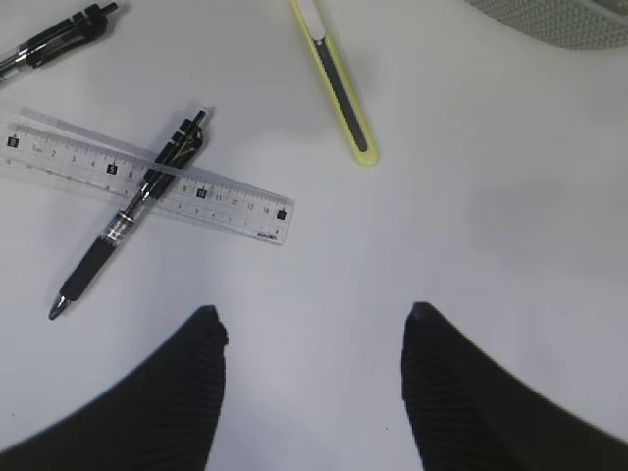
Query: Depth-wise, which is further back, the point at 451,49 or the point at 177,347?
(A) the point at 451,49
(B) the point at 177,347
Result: A
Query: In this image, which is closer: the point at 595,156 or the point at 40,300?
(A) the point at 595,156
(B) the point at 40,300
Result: B
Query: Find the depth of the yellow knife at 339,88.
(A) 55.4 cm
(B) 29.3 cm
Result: B
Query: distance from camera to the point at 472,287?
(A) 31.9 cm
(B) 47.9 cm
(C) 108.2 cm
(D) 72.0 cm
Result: A
